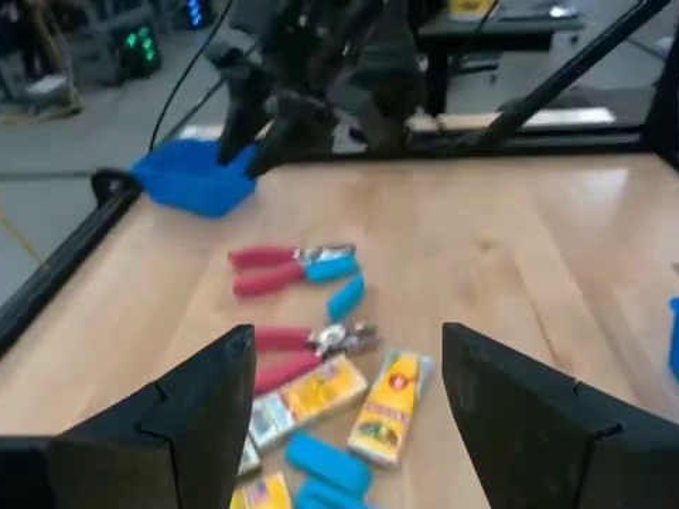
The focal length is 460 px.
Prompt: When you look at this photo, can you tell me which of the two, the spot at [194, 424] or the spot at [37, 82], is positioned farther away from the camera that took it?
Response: spot at [37, 82]

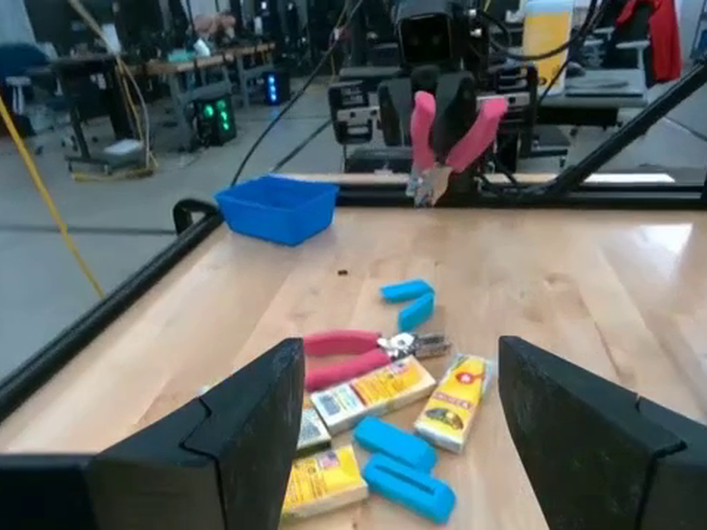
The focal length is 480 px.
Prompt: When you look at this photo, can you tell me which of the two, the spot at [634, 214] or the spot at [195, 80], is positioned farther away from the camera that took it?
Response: spot at [195, 80]

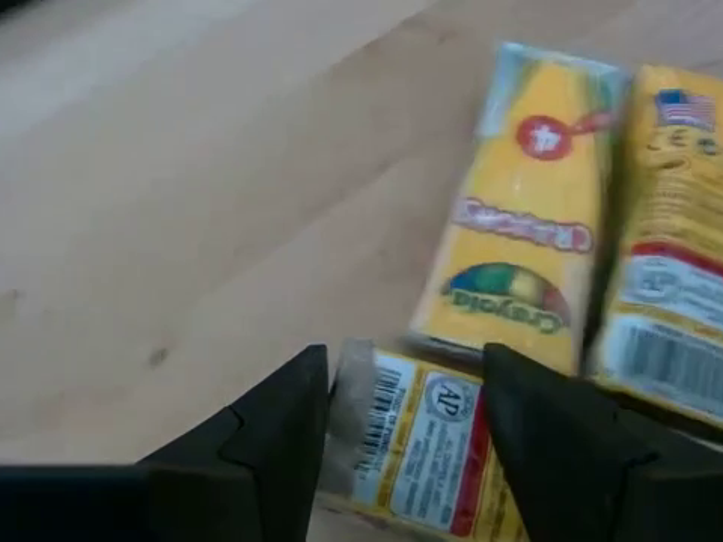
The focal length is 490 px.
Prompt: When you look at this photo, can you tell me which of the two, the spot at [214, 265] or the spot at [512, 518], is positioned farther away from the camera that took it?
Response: spot at [214, 265]

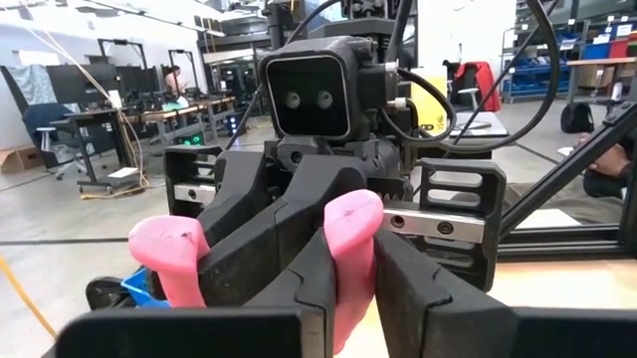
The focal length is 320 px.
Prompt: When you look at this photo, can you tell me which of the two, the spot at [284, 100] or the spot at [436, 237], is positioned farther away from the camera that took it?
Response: spot at [284, 100]

